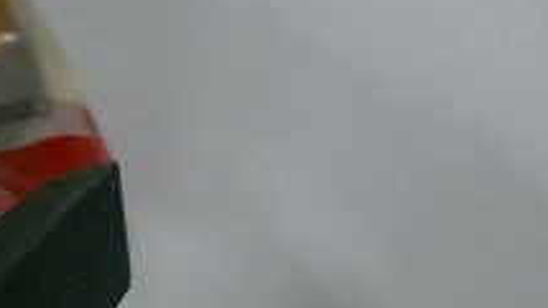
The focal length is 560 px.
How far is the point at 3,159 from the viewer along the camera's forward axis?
140 millimetres

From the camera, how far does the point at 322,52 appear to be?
21.1cm

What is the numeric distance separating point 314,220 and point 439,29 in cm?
10.5

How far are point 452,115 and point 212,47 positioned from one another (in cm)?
9.2

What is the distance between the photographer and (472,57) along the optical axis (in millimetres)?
217

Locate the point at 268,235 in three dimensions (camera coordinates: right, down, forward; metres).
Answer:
(-0.001, 0.025, 0.169)

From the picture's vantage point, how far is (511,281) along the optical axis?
0.549ft

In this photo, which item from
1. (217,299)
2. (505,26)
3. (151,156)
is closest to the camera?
(217,299)

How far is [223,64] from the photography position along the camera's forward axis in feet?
0.66

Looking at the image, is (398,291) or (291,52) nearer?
(398,291)

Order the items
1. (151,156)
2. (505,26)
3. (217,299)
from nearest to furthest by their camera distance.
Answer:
(217,299) < (151,156) < (505,26)

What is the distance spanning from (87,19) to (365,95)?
0.345 ft

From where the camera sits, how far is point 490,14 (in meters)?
0.23

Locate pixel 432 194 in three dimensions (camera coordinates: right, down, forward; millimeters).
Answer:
(53, 14, 181)

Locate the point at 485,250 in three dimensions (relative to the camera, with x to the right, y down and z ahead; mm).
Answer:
(68, 31, 172)

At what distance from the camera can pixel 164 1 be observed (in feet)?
0.71

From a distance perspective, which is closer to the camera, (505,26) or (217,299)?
(217,299)

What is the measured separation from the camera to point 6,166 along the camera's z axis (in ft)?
0.46

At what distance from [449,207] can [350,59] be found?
6.8cm

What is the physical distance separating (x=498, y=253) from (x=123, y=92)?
0.14 m

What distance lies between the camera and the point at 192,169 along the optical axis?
17.9 cm
